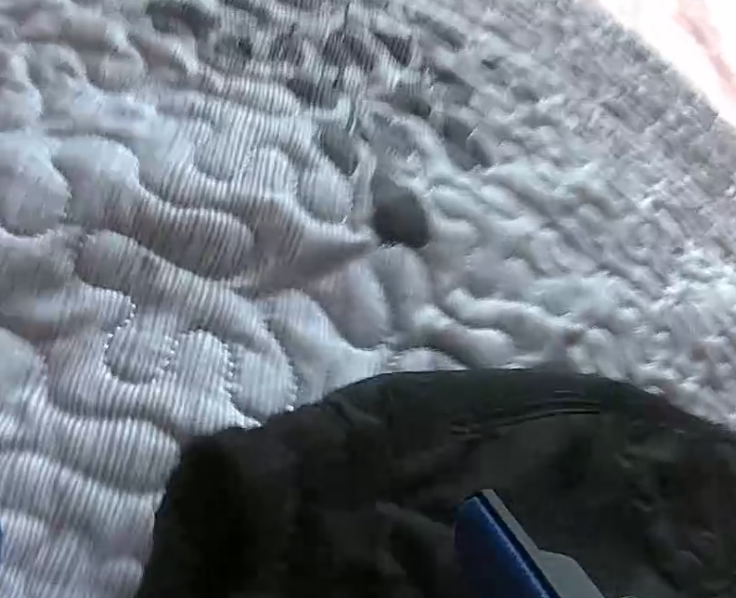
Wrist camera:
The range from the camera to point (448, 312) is 7.6 inches.
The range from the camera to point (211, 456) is 5.4 inches.
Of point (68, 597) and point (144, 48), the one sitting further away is point (144, 48).
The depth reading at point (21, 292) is 5.0 inches.
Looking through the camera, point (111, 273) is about 5.6 inches away.
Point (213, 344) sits 5.9 inches from the camera.
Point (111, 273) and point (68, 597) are 3.4 inches apart.
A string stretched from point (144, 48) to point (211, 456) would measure 5.4 inches.
